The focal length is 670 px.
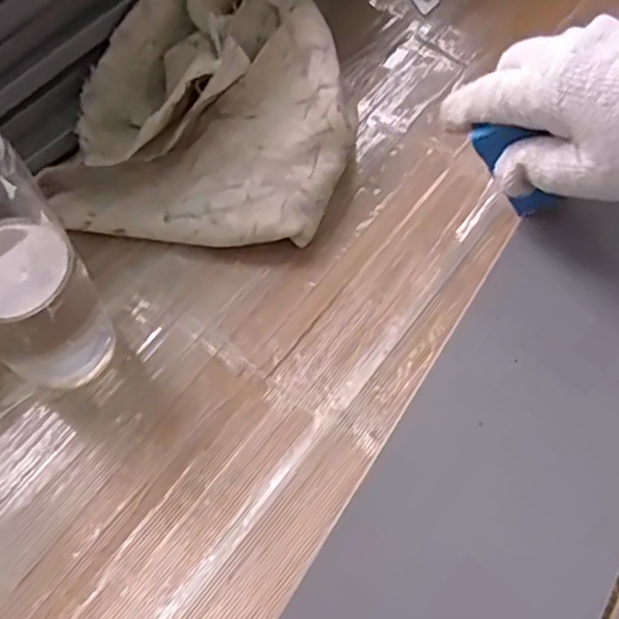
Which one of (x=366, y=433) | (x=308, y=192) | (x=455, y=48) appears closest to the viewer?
(x=366, y=433)

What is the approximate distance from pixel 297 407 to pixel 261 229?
99 mm

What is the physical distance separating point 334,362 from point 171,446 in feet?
0.297

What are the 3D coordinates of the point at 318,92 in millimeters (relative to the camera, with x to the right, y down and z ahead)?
(5, -122, 381)

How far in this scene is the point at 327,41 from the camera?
0.394 m

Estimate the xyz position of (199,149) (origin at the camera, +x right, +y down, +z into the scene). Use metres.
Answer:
(-0.064, -0.093, 0.394)

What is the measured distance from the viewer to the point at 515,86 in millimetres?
295

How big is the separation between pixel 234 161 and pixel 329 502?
0.194 metres

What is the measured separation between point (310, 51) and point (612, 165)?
19.2 centimetres

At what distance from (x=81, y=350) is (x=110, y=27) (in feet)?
0.602

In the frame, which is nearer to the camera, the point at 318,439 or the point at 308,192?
the point at 318,439

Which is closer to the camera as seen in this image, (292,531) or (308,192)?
(292,531)

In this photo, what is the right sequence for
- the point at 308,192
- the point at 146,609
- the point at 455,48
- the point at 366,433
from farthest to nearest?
the point at 455,48, the point at 308,192, the point at 366,433, the point at 146,609

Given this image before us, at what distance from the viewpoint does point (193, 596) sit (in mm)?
288

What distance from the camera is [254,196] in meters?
0.371

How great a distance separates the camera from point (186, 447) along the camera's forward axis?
12.76 inches

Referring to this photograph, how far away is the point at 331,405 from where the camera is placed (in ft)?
1.091

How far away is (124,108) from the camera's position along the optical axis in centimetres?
39.3

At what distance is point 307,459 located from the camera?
0.320 meters

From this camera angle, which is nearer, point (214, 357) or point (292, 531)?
point (292, 531)

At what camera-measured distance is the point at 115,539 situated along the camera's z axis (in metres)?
0.303

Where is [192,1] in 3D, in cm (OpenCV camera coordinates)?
(-6.9, -18.1, 39.8)

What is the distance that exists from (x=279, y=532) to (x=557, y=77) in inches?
9.04
